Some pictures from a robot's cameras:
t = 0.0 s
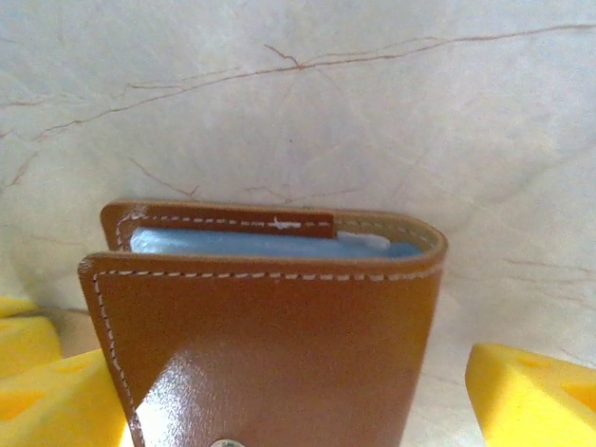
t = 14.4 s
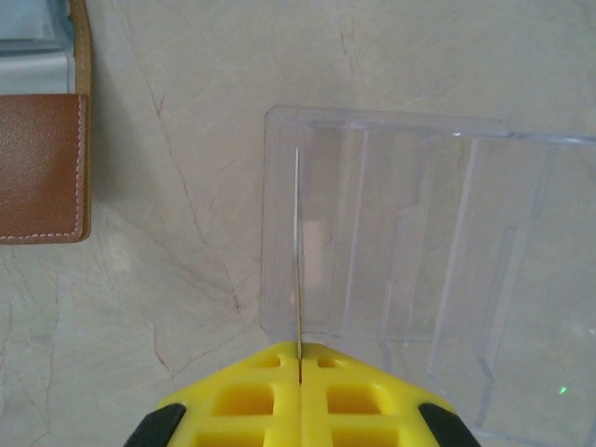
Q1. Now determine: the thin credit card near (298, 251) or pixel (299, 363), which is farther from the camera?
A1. The thin credit card near (298, 251) is the more distant one.

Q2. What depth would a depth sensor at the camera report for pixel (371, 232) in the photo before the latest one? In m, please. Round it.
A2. About 0.09 metres.

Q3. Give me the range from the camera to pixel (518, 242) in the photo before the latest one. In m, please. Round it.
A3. Somewhere near 0.08 metres.

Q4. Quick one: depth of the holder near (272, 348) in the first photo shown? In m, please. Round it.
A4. 0.08 metres or so.

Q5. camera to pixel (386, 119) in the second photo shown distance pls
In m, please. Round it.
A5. Roughly 0.15 metres.

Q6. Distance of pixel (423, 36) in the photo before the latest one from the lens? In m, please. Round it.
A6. Pixel (423, 36) in the photo before the latest one sits about 0.07 metres away.

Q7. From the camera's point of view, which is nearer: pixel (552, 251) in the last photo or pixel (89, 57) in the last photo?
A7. Looks like pixel (89, 57) in the last photo.

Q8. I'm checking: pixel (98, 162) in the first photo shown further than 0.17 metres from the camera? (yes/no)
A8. no

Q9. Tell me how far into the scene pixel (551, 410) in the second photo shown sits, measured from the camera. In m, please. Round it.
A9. Somewhere near 0.20 metres.

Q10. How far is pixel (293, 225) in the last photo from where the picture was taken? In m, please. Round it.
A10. The camera is 0.17 metres from pixel (293, 225) in the last photo.

